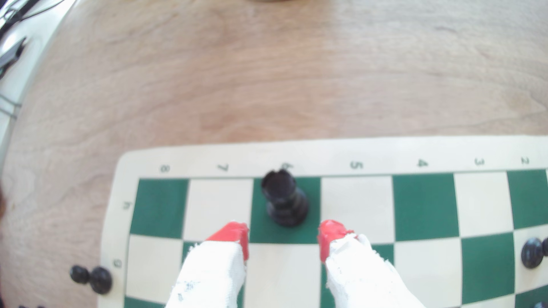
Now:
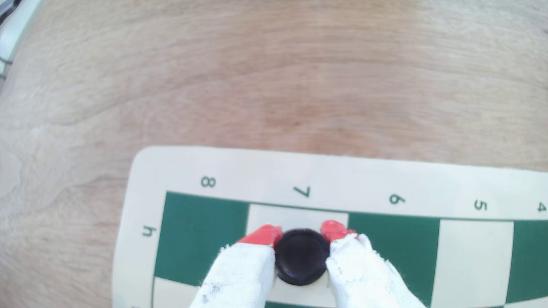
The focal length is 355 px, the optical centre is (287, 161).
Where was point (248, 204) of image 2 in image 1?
[189, 179]
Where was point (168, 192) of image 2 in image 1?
[140, 179]
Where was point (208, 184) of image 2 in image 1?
[165, 170]
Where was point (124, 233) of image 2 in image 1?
[111, 209]
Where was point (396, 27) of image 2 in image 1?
[293, 53]
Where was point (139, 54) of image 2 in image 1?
[121, 93]
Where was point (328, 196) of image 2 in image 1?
[240, 169]
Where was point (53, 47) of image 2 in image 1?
[57, 92]
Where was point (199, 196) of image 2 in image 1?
[159, 179]
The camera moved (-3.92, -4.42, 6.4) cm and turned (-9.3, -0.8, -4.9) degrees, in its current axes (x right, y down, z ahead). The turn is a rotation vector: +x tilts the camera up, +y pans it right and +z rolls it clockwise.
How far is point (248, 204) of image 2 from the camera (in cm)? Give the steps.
Match in image 1: (189, 179)
Lens distortion: small
Corrected for the turn = (189, 179) rotated by (9.3, 0.8, 4.9) degrees = (195, 113)
Disparity in y = 113 - 204 = -91 px
Pixels from centre = 113 - 161 = -48 px
Depth = (focal length · move down - pixels from centre · move ahead) / disparity = (355 · (-4.42) - (-48) · 6.4) / (-91) = (-1569.1 - (-307.2)) / (-91) = -1261.9 / (-91) = 13.9 cm
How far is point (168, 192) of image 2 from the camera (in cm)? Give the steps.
Match in image 1: (140, 179)
Lens distortion: too large to triangulate
Estimated depth ≈ 14.6 cm
